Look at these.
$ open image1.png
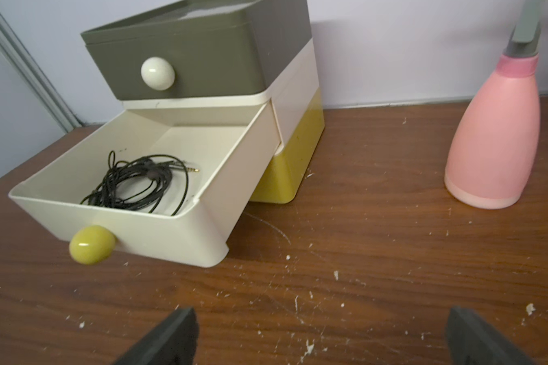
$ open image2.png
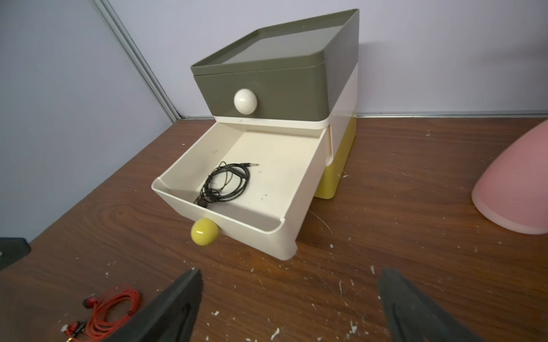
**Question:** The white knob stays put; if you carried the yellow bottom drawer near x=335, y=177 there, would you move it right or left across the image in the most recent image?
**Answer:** left

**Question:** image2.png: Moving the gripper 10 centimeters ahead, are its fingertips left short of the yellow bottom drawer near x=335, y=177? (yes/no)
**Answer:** yes

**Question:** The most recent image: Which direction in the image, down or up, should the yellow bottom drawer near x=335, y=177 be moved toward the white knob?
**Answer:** up

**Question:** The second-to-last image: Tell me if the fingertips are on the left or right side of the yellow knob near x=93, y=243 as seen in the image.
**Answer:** right

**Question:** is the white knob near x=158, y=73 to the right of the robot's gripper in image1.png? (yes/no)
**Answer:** no

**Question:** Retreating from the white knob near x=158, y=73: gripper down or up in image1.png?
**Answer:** down

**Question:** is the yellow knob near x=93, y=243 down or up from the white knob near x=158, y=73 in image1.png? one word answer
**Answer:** down

